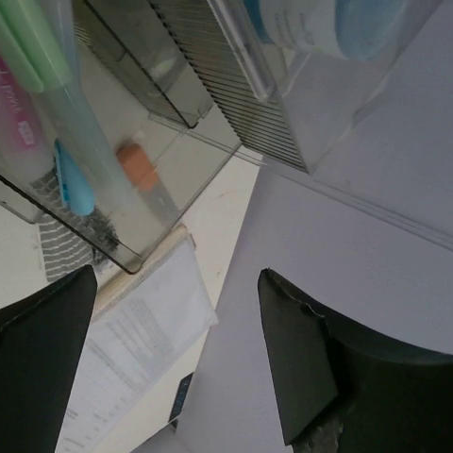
If the goal is to get the green highlighter located at [16, 25] farther from the photo's vertical midline, should I tap its right or left side?
Answer: right
From the camera's perspective, if the gripper moves sideways to knock the green highlighter located at [16, 25] aside, is the gripper side closest to the green highlighter located at [16, 25] its left or right?
Answer: left
